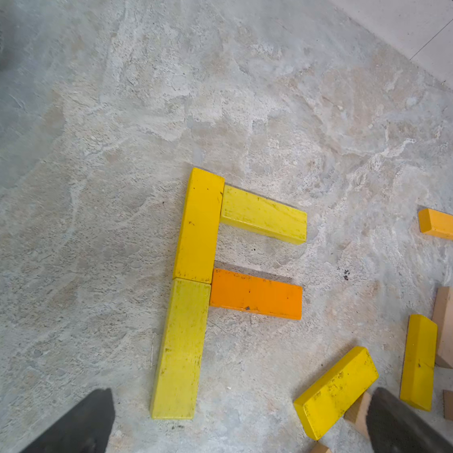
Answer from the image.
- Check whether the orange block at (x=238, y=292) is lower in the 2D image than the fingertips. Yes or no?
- No.
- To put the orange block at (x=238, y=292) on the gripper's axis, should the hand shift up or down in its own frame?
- It's down.
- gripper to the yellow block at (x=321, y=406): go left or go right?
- right
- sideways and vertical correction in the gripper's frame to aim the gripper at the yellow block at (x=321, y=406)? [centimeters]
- Go 7 centimeters right and 12 centimeters down.
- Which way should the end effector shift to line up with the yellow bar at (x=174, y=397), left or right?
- Going by the photo, left.
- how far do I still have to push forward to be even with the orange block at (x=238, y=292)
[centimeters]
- 11 centimeters or so.
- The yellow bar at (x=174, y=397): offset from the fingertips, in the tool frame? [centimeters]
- The gripper should go 4 centimeters left, 8 centimeters down and 5 centimeters forward.
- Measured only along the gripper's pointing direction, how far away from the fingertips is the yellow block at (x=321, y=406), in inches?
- 3 inches along the approach axis.
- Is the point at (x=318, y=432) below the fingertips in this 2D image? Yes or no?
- Yes.
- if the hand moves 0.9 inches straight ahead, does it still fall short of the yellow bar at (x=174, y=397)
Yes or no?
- yes
